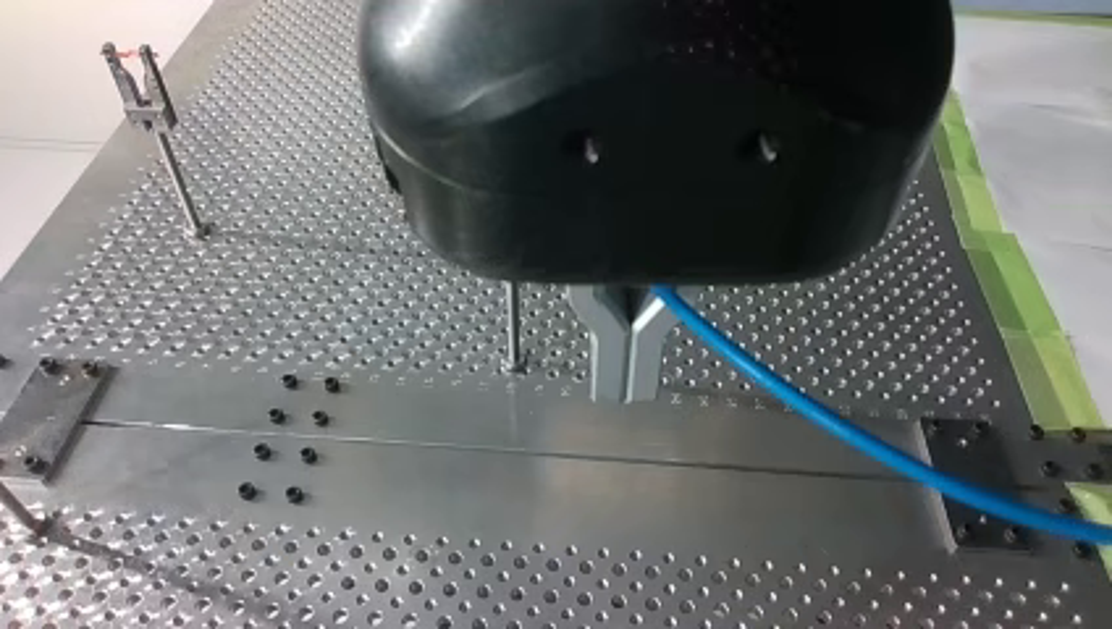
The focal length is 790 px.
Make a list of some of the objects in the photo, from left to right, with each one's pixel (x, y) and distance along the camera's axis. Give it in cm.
1. metal post: [195, 224]; 66.9 cm
2. metal post: [515, 362]; 58.8 cm

